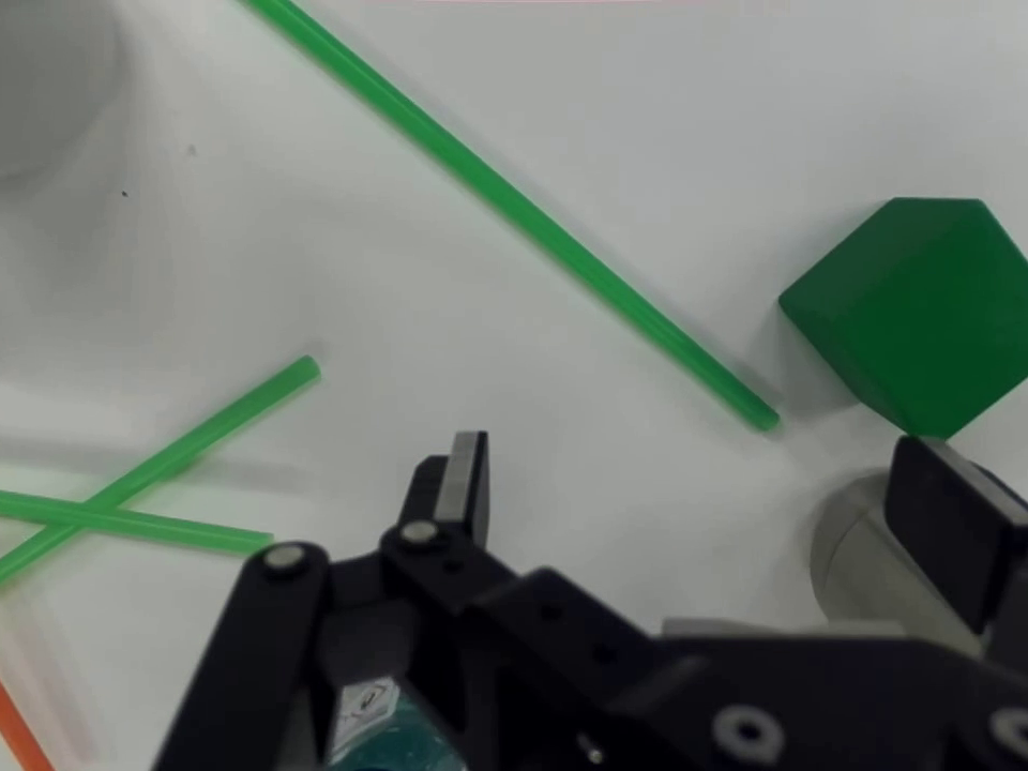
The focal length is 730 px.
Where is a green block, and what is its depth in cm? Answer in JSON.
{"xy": [923, 308], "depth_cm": 19.8}
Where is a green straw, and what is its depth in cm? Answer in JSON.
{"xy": [319, 44], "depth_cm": 22.5}
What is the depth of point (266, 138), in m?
0.23
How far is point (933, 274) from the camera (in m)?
0.20
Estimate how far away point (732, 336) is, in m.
0.25
